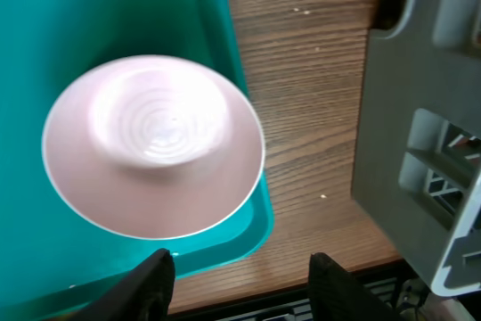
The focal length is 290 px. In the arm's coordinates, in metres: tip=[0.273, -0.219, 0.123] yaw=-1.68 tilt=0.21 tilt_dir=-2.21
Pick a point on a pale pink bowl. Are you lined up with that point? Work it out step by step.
Pale pink bowl: at (153, 144)
Going straight down, the gripper lands at: (208, 115)
Error right in the picture ~ -0.039 m
Error up in the picture ~ -0.019 m
Picture right, in the arm's axes = (cos(yaw), sin(yaw)) = (cos(-1.68), sin(-1.68)) = (-0.109, -0.994)
Picture up, in the arm's axes = (-sin(yaw), cos(yaw)) = (0.994, -0.109)
Move = error right * picture right + error up * picture up = -0.039 * (-0.109, -0.994) + (-0.019) * (0.994, -0.109) = (-0.015, 0.041) m
Goal = tip + move = (0.273, -0.219) + (-0.015, 0.041) = (0.258, -0.178) m
Distance to move = sqrt((-0.015)**2 + 0.041**2) = 0.044 m
Lined up (within 0.02 m)? 0.044 >= 0.02, so no
